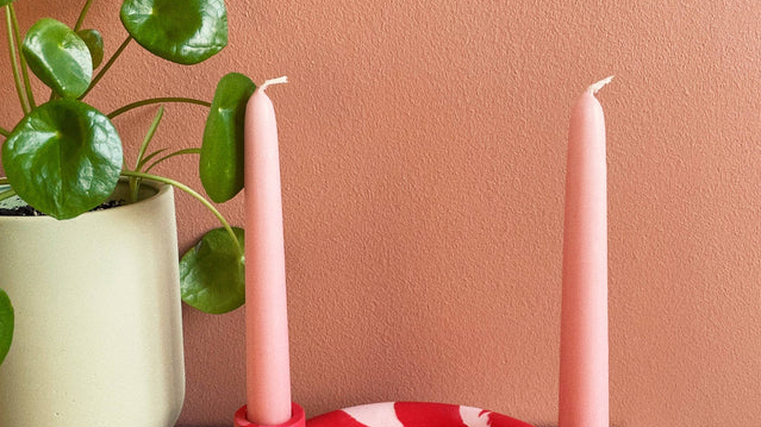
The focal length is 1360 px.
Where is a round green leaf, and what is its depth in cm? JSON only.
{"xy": [225, 138], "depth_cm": 63.8}
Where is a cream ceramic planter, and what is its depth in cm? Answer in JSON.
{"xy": [81, 345], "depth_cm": 65.1}
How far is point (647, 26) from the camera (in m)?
0.731
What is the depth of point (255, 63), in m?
0.743
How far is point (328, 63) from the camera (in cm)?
74.2
